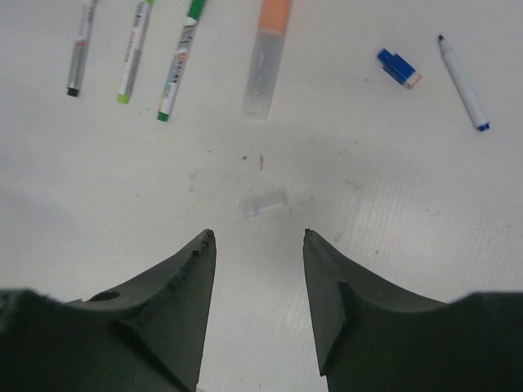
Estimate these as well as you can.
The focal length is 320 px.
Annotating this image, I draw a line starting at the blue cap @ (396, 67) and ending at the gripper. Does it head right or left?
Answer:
Left.
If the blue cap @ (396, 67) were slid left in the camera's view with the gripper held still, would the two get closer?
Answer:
Yes.
